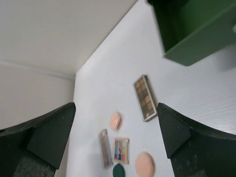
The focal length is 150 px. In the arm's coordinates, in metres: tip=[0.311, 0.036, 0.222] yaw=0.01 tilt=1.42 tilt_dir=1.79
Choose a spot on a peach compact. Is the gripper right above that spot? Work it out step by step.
Peach compact: at (144, 164)
Spot straight below the gripper: (212, 126)
Offset right in the image ≈ -0.178 m
Offset up in the image ≈ -0.065 m
Image right, in the arm's axes = (cos(yaw), sin(yaw)) = (cos(0.01), sin(0.01)) = (1.000, 0.010)
Image up, in the arm's axes = (-sin(yaw), cos(yaw)) = (-0.010, 1.000)
Move = offset right × image right + offset up × image up = -0.178 × (1.000, 0.010) + (-0.065) × (-0.010, 1.000) = (-0.177, -0.067) m
Goal = tip + move = (0.311, 0.036) + (-0.177, -0.067) = (0.134, -0.031) m
Distance to move = √((-0.177)² + (-0.067)²) = 0.189 m
Lined up (within 0.02 m)? 0.189 ≥ 0.02, so no
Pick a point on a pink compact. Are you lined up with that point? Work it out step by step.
Pink compact: at (115, 120)
Spot straight below the gripper: (212, 126)
Offset right in the image ≈ -0.296 m
Offset up in the image ≈ 0.063 m
Image right, in the arm's axes = (cos(yaw), sin(yaw)) = (cos(0.01), sin(0.01)) = (1.000, 0.010)
Image up, in the arm's axes = (-sin(yaw), cos(yaw)) = (-0.010, 1.000)
Move = offset right × image right + offset up × image up = -0.296 × (1.000, 0.010) + 0.063 × (-0.010, 1.000) = (-0.297, 0.060) m
Goal = tip + move = (0.311, 0.036) + (-0.297, 0.060) = (0.014, 0.096) m
Distance to move = √((-0.297)² + 0.060²) = 0.303 m
Lined up (within 0.02 m)? 0.303 ≥ 0.02, so no
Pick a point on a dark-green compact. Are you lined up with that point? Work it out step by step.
Dark-green compact: at (118, 171)
Spot straight below the gripper: (212, 126)
Offset right in the image ≈ -0.288 m
Offset up in the image ≈ -0.089 m
Image right, in the arm's axes = (cos(yaw), sin(yaw)) = (cos(0.01), sin(0.01)) = (1.000, 0.010)
Image up, in the arm's axes = (-sin(yaw), cos(yaw)) = (-0.010, 1.000)
Move = offset right × image right + offset up × image up = -0.288 × (1.000, 0.010) + (-0.089) × (-0.010, 1.000) = (-0.287, -0.092) m
Goal = tip + move = (0.311, 0.036) + (-0.287, -0.092) = (0.024, -0.056) m
Distance to move = √((-0.287)² + (-0.092)²) = 0.301 m
Lined up (within 0.02 m)? 0.301 ≥ 0.02, so no
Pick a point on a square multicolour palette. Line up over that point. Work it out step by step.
Square multicolour palette: at (121, 150)
Spot straight below the gripper: (212, 126)
Offset right in the image ≈ -0.276 m
Offset up in the image ≈ -0.031 m
Image right, in the arm's axes = (cos(yaw), sin(yaw)) = (cos(0.01), sin(0.01)) = (1.000, 0.010)
Image up, in the arm's axes = (-sin(yaw), cos(yaw)) = (-0.010, 1.000)
Move = offset right × image right + offset up × image up = -0.276 × (1.000, 0.010) + (-0.031) × (-0.010, 1.000) = (-0.276, -0.034) m
Goal = tip + move = (0.311, 0.036) + (-0.276, -0.034) = (0.035, 0.002) m
Distance to move = √((-0.276)² + (-0.034)²) = 0.278 m
Lined up already (within 0.02 m)? 0.278 ≥ 0.02, so no
